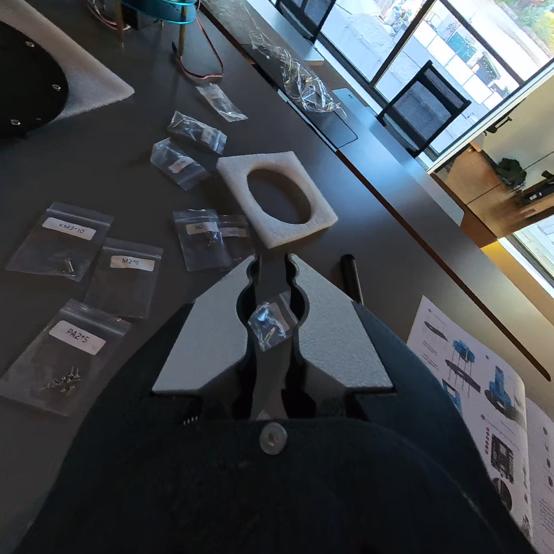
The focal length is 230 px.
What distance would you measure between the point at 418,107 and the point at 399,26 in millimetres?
1404

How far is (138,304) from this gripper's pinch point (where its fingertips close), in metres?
0.111

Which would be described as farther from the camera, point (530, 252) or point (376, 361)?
point (530, 252)

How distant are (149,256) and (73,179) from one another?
0.090m

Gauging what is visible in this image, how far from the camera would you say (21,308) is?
147mm

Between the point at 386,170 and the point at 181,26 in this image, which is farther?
the point at 386,170

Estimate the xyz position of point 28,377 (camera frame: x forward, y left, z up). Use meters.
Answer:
(0.136, 0.145, -0.059)

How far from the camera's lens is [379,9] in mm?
2416

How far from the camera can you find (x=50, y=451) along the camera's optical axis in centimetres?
12.8

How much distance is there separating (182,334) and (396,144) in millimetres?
2039

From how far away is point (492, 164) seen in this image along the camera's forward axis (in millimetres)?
2639

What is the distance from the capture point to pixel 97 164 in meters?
0.208

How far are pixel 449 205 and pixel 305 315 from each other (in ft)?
6.381

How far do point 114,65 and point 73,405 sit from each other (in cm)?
34.7

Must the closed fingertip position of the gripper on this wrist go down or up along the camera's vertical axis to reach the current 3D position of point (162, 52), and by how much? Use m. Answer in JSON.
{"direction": "up", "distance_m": 0.288}

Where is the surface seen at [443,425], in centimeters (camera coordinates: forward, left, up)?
(5.6, -4.0, -3.6)

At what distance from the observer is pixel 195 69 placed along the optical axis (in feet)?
1.073

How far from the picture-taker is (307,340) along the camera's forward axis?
0.257 ft

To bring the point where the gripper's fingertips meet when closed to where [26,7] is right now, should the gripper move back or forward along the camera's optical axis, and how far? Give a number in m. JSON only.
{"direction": "forward", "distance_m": 0.086}

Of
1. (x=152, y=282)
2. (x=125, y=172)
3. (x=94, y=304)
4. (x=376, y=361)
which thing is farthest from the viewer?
(x=125, y=172)

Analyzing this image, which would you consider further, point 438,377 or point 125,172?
point 438,377

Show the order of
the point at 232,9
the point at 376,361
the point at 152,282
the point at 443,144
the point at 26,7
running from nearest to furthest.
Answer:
the point at 376,361, the point at 152,282, the point at 26,7, the point at 232,9, the point at 443,144

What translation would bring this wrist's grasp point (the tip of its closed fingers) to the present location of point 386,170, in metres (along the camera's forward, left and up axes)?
(0.306, -0.218, 0.197)

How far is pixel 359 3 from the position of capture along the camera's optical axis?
2475 mm

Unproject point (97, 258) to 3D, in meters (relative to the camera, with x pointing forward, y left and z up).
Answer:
(0.177, 0.137, 0.014)

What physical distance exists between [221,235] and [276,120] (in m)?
0.249

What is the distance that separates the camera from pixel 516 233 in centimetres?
274.3
